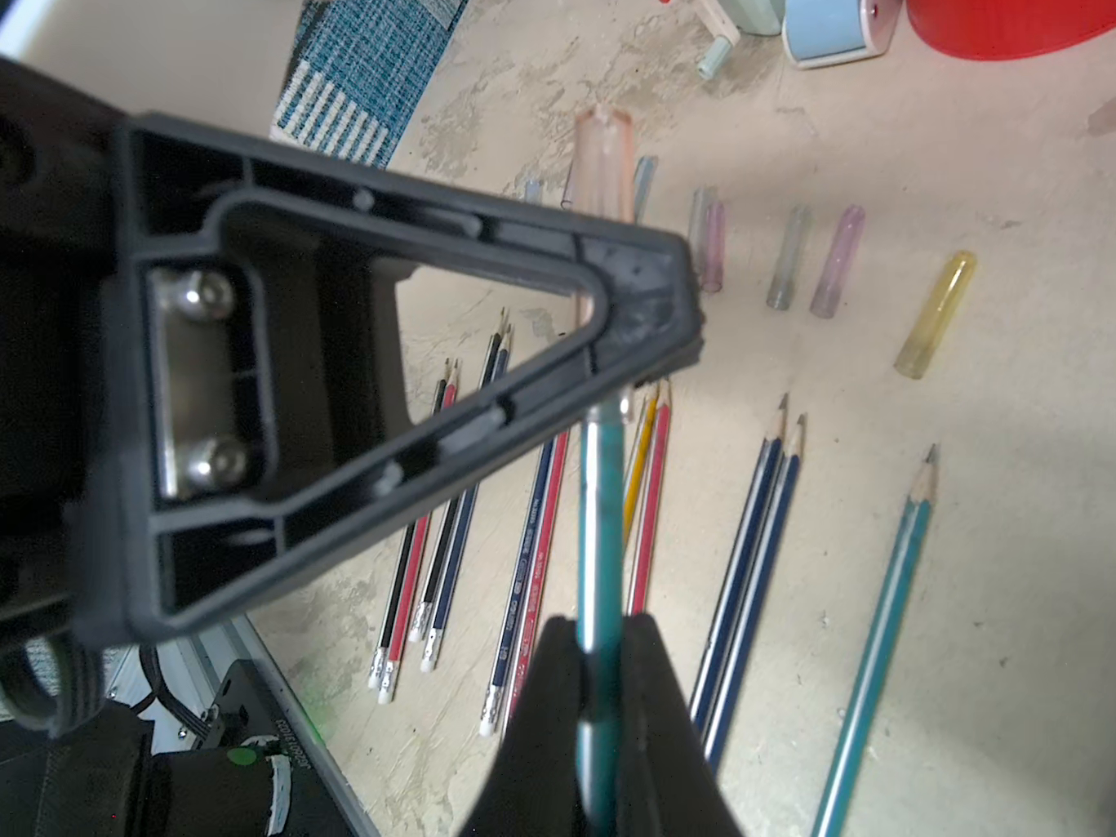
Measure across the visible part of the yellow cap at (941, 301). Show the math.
Physical size ≈ 5.1 cm
Endpoints: (904, 377), (967, 250)
Size in pixels = √((967 - 904)² + (377 - 250)²) = 142 px
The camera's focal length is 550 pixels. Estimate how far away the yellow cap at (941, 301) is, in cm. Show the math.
Depth = focal length · physical size / size in pixels = 550 · 5.1 / 142 = 19.8 cm
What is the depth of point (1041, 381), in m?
0.183
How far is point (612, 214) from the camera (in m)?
0.095
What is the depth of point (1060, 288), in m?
0.190
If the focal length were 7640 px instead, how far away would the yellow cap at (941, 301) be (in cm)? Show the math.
Depth = focal length · physical size / size in pixels = 7640 · 5.1 / 142 = 274.4 cm
